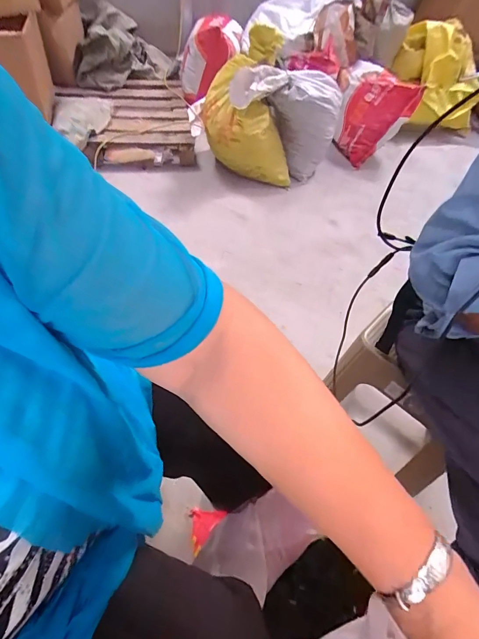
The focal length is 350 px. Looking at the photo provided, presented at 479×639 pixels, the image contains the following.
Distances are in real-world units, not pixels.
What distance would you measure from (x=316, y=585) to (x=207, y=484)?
0.300 m

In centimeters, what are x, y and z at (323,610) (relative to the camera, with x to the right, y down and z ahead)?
(15.7, 54.5, 65.8)

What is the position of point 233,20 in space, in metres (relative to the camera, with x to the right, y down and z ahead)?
(-0.035, -1.639, 1.927)

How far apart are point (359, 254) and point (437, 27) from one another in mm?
1126

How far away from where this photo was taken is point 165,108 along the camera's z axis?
1.952m

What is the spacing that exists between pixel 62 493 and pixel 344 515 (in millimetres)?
169

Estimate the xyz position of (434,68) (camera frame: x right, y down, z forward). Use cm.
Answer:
(106.7, -137.1, 191.5)

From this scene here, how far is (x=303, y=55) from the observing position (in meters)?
1.955

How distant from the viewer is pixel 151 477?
1.249 feet

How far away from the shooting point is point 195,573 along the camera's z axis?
36.8cm

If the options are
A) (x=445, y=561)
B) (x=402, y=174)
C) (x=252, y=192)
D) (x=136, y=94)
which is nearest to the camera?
(x=445, y=561)

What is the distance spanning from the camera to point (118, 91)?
6.312 feet

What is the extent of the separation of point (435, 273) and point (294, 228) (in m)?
1.310

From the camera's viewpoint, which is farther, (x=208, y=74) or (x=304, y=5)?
(x=304, y=5)

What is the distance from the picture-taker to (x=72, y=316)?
0.608 feet

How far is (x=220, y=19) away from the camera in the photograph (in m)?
2.059

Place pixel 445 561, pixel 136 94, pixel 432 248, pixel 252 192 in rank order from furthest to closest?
pixel 136 94
pixel 252 192
pixel 432 248
pixel 445 561

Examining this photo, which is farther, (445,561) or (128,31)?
(128,31)

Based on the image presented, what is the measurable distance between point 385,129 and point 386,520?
226.3cm

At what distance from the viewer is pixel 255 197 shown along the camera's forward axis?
172.5 cm

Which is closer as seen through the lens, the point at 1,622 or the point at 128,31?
the point at 1,622

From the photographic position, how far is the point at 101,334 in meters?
0.198

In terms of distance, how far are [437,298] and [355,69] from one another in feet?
6.628
